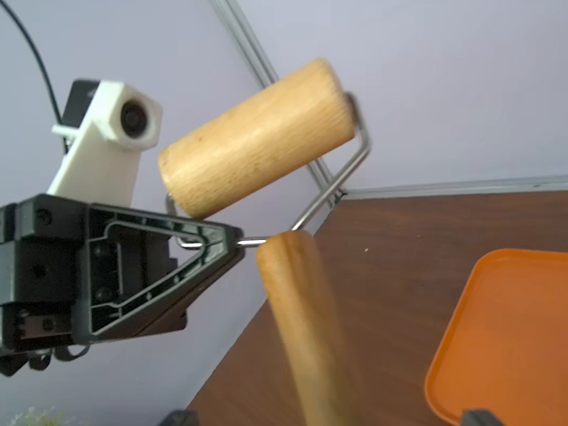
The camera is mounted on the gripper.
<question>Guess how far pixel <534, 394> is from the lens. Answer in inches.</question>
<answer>12.9 in</answer>
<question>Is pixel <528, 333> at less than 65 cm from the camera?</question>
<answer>yes</answer>
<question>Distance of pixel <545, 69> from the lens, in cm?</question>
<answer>44.3 cm</answer>
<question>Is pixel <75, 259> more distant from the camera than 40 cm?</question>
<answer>no</answer>
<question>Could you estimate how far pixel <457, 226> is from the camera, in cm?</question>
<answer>57.3 cm</answer>
